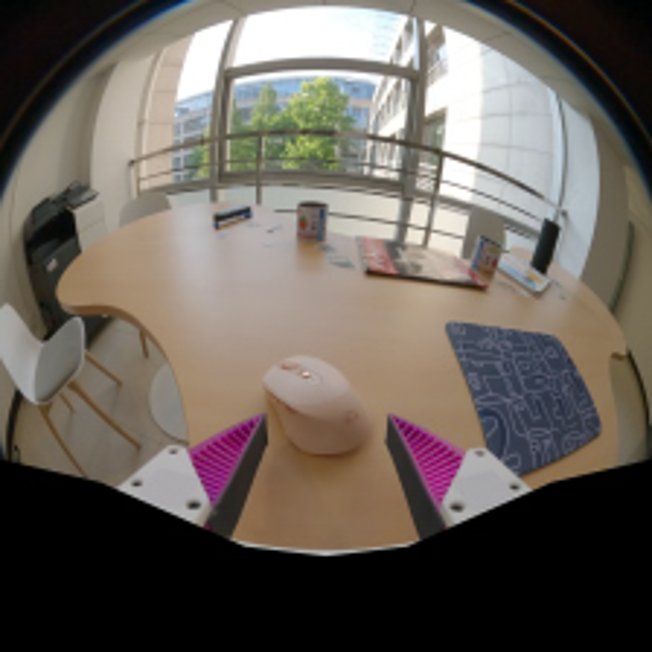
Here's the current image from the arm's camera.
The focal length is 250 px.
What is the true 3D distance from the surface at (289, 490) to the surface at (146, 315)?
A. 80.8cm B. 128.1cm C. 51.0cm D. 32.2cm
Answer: D.
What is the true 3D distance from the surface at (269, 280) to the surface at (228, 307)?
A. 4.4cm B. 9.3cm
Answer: B.
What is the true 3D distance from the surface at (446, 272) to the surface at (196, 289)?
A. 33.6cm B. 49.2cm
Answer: B.
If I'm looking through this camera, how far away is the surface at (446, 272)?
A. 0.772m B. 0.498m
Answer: B.
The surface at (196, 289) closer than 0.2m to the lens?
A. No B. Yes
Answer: A.
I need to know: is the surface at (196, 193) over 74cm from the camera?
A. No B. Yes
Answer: B.
